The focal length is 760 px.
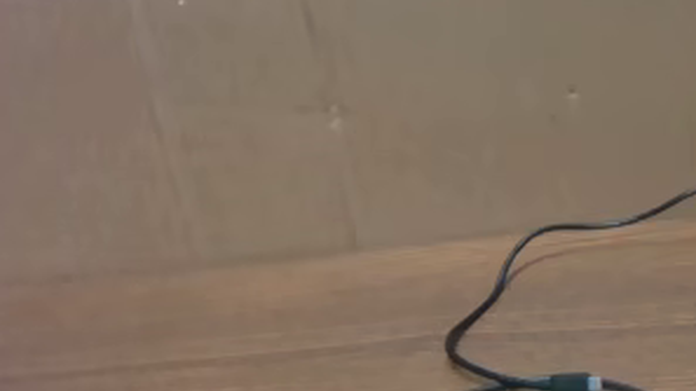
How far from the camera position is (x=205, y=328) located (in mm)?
589

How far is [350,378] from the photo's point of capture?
1.566 ft

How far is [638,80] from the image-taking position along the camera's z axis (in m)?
0.56

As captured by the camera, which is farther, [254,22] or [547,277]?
[254,22]

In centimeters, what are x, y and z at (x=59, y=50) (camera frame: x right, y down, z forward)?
(-22.5, -11.5, 67.6)

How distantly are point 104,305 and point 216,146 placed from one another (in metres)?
0.16

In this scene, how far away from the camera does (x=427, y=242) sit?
2.138 ft

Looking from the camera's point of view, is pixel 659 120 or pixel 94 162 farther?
pixel 94 162

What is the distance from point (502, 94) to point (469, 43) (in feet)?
0.15

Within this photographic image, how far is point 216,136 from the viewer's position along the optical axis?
2.191ft

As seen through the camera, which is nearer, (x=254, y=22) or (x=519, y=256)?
(x=519, y=256)

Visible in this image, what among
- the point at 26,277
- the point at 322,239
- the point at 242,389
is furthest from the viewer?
the point at 26,277

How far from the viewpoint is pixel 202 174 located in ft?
2.24

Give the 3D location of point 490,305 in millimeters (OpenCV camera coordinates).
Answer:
(100, 77, 520)

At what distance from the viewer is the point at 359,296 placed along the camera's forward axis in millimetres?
582

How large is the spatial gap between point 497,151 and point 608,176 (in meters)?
0.09

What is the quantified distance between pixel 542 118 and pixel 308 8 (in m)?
0.20

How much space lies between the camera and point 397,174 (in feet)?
2.09

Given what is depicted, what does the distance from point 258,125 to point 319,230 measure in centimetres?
10.1

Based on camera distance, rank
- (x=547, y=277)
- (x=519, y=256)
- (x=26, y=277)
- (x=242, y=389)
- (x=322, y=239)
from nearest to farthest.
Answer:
1. (x=242, y=389)
2. (x=547, y=277)
3. (x=519, y=256)
4. (x=322, y=239)
5. (x=26, y=277)

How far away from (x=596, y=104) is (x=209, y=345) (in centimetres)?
33.9

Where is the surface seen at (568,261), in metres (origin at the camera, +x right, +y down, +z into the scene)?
(0.167, 0.049, 0.559)

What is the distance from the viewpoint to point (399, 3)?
23.19 inches
